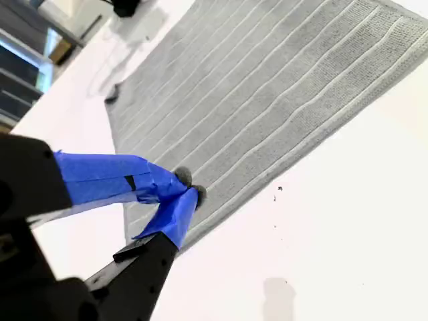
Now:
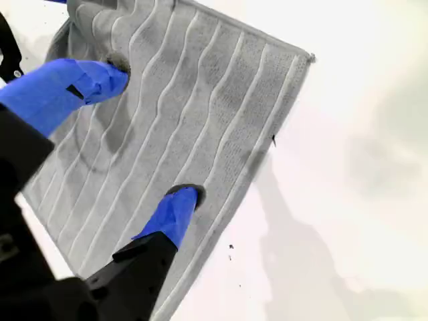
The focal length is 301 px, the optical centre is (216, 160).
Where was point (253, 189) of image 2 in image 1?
[325, 142]
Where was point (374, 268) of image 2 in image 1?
out of view
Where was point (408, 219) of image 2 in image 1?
out of view
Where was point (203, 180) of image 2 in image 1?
[277, 125]
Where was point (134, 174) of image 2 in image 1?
[212, 113]
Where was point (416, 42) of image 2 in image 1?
out of view
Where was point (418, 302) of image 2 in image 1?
out of view
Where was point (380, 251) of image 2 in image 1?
out of view
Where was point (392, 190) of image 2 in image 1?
out of view
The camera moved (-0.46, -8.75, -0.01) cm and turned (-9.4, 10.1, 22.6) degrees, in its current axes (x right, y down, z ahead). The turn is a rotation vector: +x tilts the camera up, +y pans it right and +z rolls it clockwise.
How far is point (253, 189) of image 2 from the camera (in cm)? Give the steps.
In image 1: (325, 142)
Lens distortion: small
Without the rotation = (325, 142) rotated by (9.4, -10.1, -22.6) degrees = (247, 64)
Shift in y = 64 − 189 = -125 px
Pixels from centre = 64 − 160 = -96 px
Depth = (focal length × move down − pixels from centre × move ahead) ÷ shift = (301 × (-8.75) − (-96) × (-0.01)) ÷ (-125) = (-2633.75 − 0.96) ÷ (-125) = -2634.71 ÷ (-125) = 21.1 cm
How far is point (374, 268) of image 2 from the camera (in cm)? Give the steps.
In image 1: out of view, so can't triangulate
Depth by eye ≈ 17.4 cm
